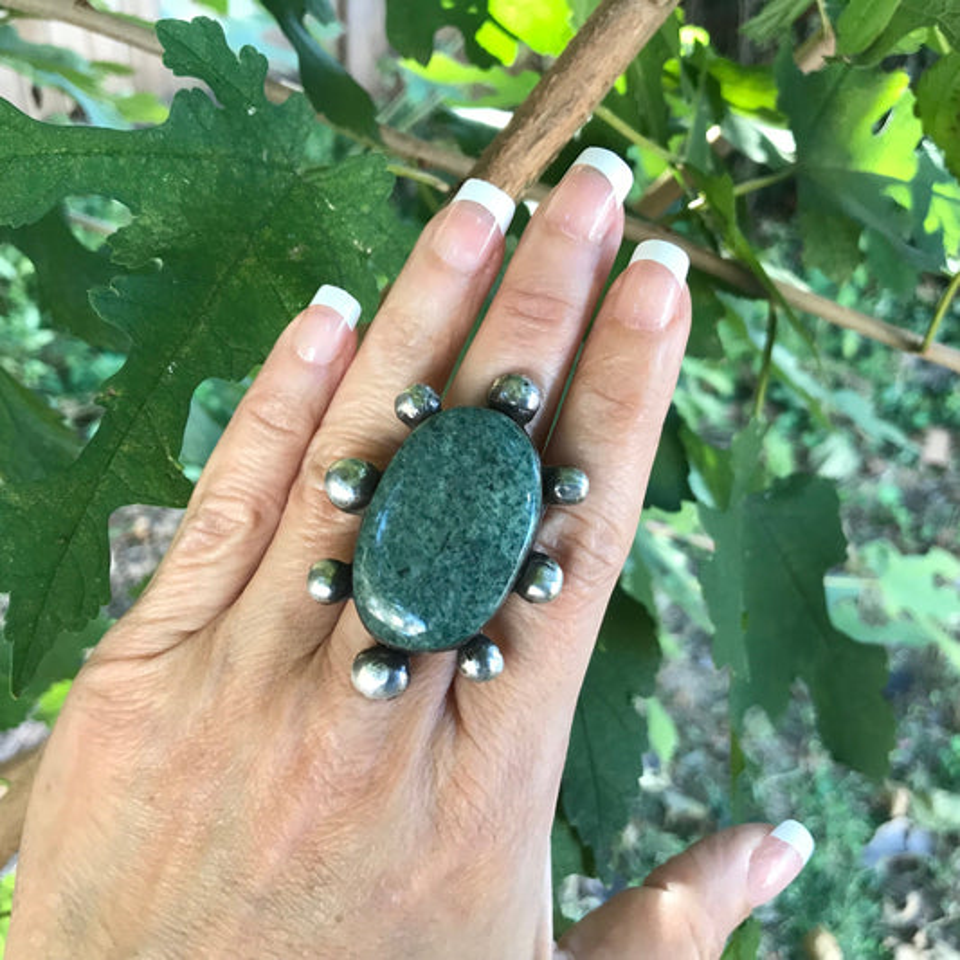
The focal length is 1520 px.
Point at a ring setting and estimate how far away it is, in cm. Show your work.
Location: (445, 532)
Edges: (370, 697), (517, 373)
Size in the image = √((517 − 370)² + (697 − 373)²) = 356 px
Actual size ≈ 5.3 cm
Depth = focal length × actual size / size in the image = 1520 × 5.3 / 356 = 22.6 cm
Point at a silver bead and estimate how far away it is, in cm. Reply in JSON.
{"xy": [380, 672], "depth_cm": 22.9}
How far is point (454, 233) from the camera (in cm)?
24.3
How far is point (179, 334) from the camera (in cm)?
25.5
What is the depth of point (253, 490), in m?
0.25
